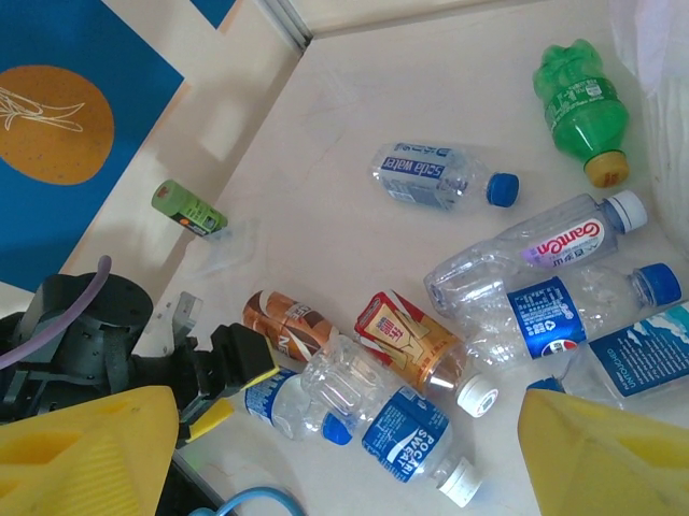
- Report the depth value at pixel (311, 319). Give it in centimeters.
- 44.0 centimeters
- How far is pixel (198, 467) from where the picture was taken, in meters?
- 0.491 meters
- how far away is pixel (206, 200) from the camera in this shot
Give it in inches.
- 31.1 inches
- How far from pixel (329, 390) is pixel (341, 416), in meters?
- 0.024 meters
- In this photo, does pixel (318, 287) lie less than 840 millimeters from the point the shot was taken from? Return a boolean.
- True
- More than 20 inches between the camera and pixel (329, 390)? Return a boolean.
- False
